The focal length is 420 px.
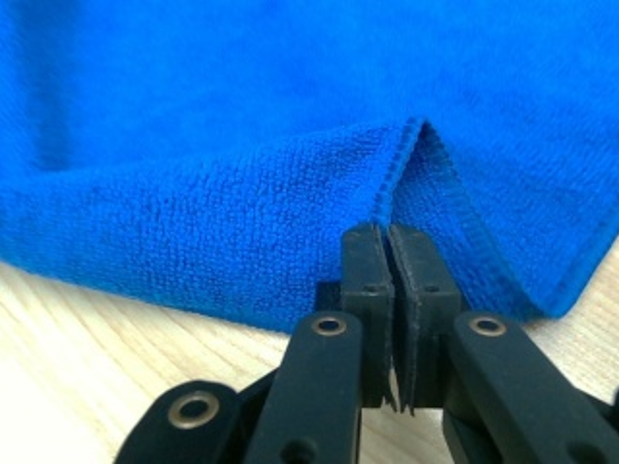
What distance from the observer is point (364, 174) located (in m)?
0.112

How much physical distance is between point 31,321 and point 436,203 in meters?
0.127

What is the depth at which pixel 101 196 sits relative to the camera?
128 mm

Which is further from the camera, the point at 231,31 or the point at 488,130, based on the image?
the point at 231,31

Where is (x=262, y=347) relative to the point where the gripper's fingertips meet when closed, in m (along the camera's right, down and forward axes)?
(-0.031, 0.024, 0.001)

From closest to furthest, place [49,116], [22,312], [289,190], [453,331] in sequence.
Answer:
[453,331] → [289,190] → [22,312] → [49,116]

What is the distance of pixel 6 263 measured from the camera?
0.482 ft

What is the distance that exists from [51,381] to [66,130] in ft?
0.299

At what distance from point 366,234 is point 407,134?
0.034 meters

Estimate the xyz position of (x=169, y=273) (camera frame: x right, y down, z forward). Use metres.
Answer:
(-0.036, 0.011, 0.112)

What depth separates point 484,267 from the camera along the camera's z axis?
3.82 inches

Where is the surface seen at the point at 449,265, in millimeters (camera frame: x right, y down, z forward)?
(35, 8, 102)

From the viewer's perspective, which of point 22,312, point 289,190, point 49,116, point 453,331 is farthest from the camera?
point 49,116

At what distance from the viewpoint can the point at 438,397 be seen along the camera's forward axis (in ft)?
0.242

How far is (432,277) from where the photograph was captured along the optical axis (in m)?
0.076

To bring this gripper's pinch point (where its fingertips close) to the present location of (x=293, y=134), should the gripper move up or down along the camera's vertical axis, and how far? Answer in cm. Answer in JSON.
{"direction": "up", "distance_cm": 4.1}

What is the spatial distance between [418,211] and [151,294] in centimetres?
8.1

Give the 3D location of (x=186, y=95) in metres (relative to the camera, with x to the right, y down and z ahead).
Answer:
(-0.047, -0.053, 0.166)

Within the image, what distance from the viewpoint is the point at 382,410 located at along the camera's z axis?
4.22 inches

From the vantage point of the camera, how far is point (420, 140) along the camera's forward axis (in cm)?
11.8

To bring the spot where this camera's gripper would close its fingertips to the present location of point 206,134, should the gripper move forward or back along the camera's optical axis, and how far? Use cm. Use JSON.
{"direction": "forward", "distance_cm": 4.4}

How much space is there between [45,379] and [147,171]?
68 millimetres

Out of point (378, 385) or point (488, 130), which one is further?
point (488, 130)

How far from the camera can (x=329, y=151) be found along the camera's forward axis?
0.359ft

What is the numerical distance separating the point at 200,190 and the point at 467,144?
7.9cm

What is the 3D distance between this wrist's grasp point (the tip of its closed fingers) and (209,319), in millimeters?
54
